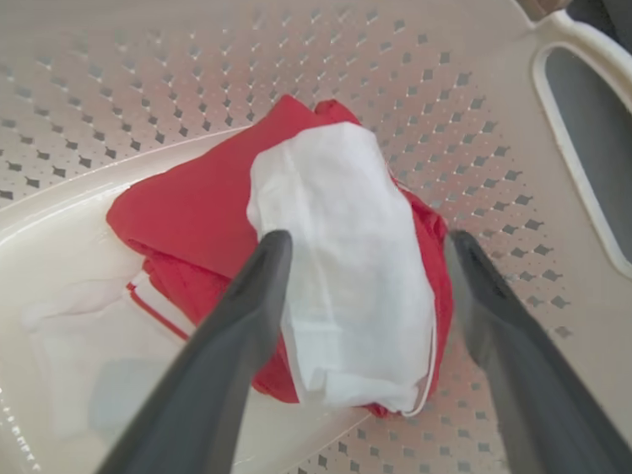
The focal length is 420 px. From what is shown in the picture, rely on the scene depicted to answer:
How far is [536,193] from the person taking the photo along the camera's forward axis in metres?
0.172

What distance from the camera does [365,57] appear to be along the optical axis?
0.195 meters

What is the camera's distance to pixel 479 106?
0.178 metres

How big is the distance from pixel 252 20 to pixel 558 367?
161mm

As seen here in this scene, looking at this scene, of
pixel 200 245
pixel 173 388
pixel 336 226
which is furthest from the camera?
pixel 200 245

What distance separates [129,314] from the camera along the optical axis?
0.245 m

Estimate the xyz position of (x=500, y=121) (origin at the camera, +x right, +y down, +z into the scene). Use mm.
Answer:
(83, -52, 173)

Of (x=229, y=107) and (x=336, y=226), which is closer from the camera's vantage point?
(x=336, y=226)

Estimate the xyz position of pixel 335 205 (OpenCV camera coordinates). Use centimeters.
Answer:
(0.7, -1.2, 15.3)

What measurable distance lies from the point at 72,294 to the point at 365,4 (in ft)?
0.693

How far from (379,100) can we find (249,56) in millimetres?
74

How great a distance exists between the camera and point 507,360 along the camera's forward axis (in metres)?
0.065

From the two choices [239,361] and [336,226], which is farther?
[336,226]

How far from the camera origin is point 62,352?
0.238 meters

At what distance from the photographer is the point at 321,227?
15.5 centimetres

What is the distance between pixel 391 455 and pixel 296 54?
7.98 inches

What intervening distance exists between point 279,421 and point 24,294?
15.0cm

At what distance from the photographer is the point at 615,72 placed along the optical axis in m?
0.119

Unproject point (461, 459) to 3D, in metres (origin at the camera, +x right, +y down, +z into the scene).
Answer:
(0.065, 0.101, 0.182)

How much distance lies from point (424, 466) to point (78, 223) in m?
0.218

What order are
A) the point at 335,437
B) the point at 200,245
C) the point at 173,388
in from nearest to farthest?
the point at 173,388, the point at 200,245, the point at 335,437

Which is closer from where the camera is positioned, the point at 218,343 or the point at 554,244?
the point at 218,343

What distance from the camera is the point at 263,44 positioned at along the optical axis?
0.584ft
